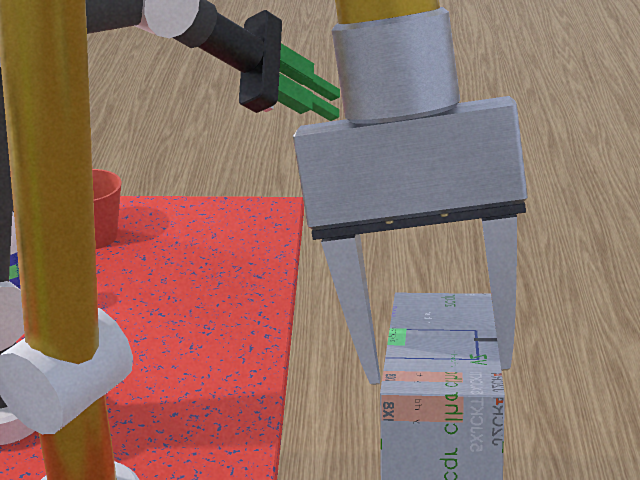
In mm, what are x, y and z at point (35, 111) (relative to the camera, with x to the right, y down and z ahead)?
(-200, -90, 796)

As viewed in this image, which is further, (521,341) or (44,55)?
(521,341)

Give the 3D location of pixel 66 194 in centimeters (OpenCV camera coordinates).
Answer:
(-18.8, -3.4, 83.9)

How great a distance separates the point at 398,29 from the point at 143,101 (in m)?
3.611

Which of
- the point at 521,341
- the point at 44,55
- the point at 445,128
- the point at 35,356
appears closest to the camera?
the point at 445,128

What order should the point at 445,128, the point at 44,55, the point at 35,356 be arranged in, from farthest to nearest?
1. the point at 35,356
2. the point at 44,55
3. the point at 445,128

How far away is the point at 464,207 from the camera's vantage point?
68.8 cm

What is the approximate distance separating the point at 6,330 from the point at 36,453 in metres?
0.136

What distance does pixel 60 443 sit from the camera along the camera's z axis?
973 mm

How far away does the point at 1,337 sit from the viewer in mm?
1101

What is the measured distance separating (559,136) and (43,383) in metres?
3.164

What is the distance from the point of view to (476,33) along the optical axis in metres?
4.722

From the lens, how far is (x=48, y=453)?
0.987 m

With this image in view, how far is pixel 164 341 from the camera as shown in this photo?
4.285 feet

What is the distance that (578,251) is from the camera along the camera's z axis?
10.564 feet

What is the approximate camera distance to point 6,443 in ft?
3.773

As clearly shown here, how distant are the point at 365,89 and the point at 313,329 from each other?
227.3cm

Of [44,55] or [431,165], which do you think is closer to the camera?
[431,165]

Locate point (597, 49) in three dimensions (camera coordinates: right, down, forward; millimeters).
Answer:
(1117, -767, 4550)

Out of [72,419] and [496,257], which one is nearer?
[496,257]

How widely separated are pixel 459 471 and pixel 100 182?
973 mm

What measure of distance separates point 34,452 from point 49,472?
0.152 meters

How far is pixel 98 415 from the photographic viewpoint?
97.7 cm
